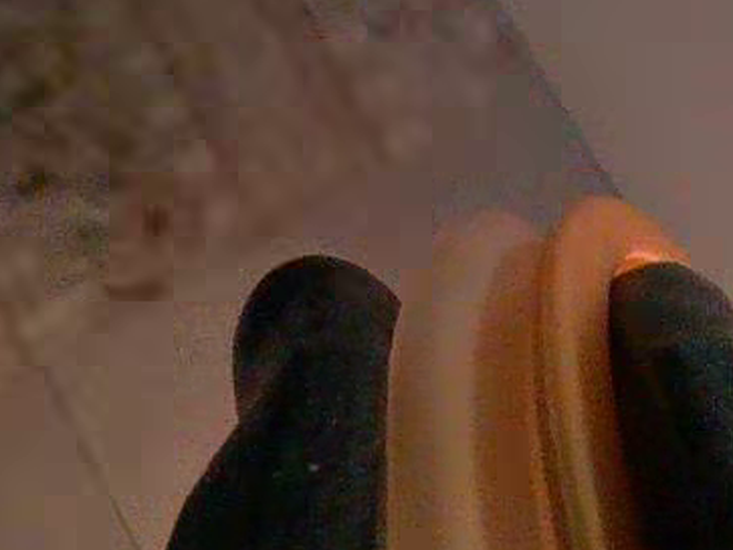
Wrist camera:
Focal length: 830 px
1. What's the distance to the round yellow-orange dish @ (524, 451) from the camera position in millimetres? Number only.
69
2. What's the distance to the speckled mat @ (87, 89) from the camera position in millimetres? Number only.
738
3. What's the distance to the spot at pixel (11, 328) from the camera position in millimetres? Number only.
727
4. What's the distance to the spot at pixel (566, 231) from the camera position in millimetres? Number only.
91
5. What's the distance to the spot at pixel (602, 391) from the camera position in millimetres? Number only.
73
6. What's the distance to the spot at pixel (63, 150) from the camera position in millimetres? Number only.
734
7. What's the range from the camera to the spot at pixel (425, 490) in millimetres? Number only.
68
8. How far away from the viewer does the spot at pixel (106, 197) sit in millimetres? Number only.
726
